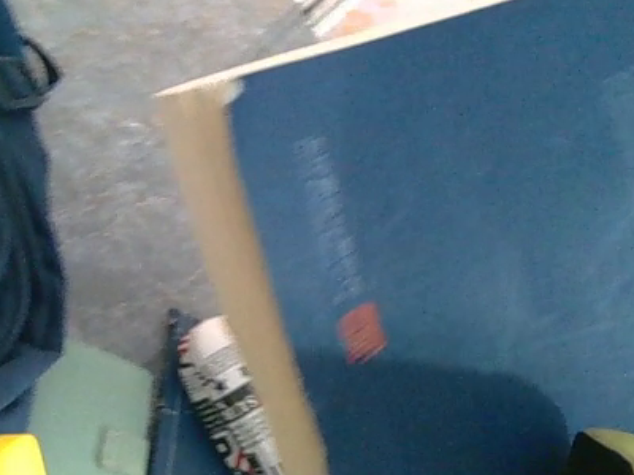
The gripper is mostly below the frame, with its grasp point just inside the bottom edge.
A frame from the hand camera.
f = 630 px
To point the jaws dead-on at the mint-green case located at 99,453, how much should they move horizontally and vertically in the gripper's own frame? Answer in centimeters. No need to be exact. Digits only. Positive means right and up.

[-10, -17]

